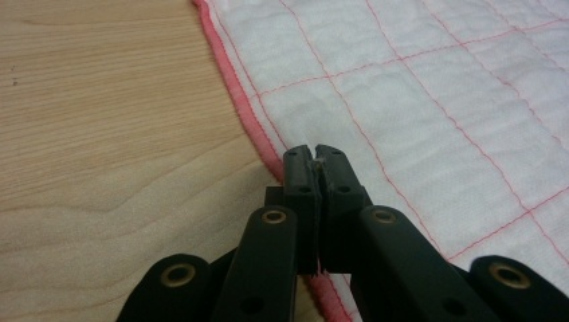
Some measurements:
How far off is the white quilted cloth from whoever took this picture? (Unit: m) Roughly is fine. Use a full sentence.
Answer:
Looking through the camera, the white quilted cloth is about 0.14 m away.
